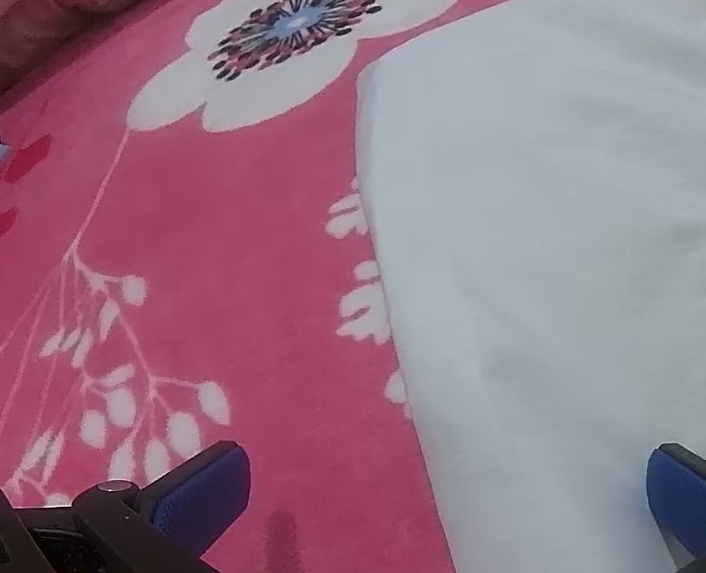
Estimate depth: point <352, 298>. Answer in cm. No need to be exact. Around 22 centimetres.
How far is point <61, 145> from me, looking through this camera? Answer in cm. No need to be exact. Somewhere near 43 centimetres.
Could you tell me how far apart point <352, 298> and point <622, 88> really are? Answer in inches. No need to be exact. About 5 inches, straight-line.
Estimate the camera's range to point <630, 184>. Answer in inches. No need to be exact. Roughly 7 inches from the viewpoint.
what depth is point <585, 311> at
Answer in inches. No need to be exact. Point <585, 311> sits about 6 inches away.
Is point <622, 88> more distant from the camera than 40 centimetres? No
